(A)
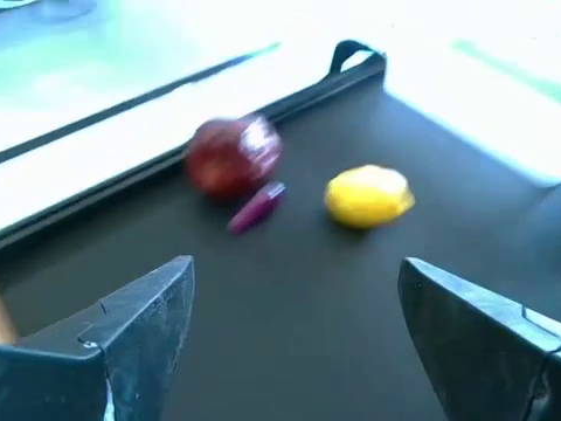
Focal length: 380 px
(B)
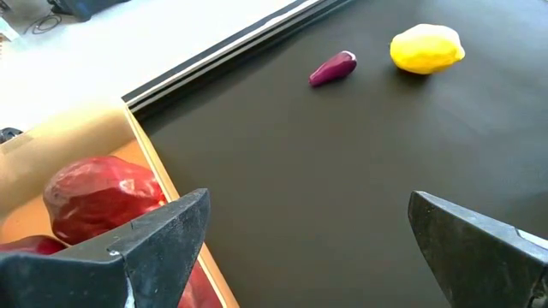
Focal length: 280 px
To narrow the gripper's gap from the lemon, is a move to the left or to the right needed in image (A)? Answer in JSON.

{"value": "right"}

